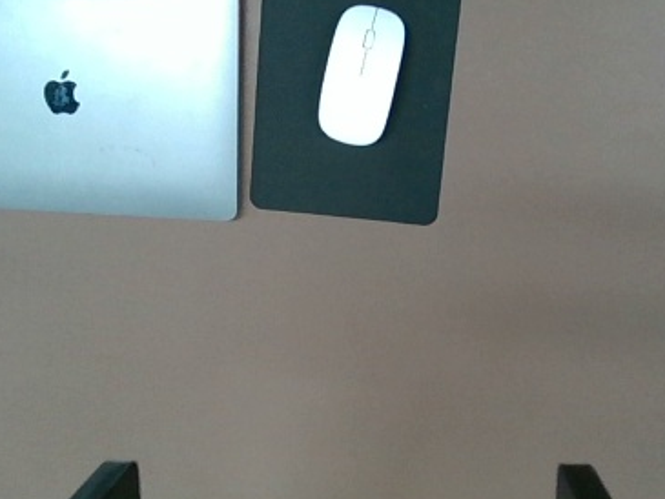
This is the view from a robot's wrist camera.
- Could you tell me whether the mouse located at [359, 81] would fit into a gap 5.6 inches wide?
= yep
